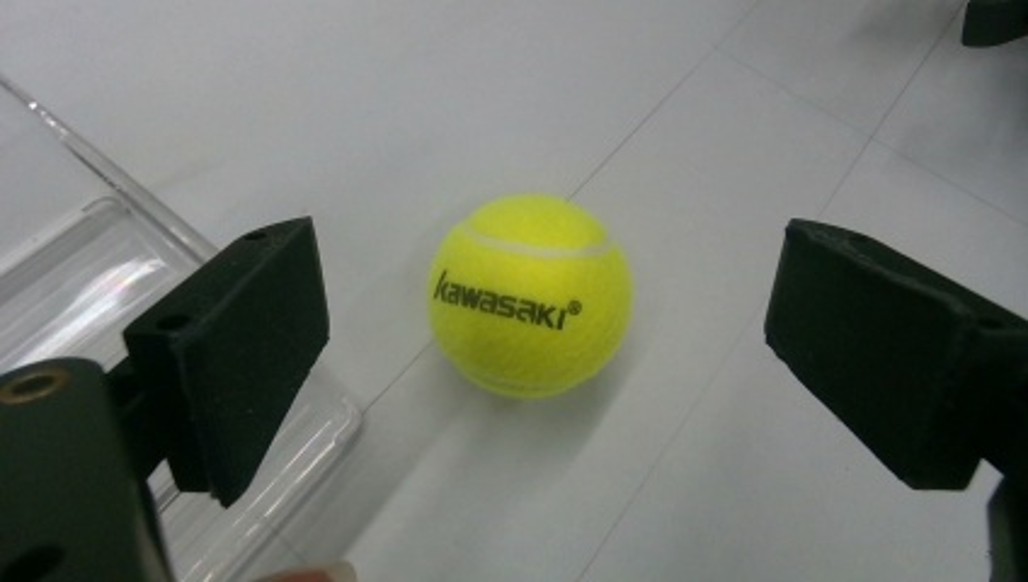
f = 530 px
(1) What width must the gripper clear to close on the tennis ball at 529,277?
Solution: 5.9 cm
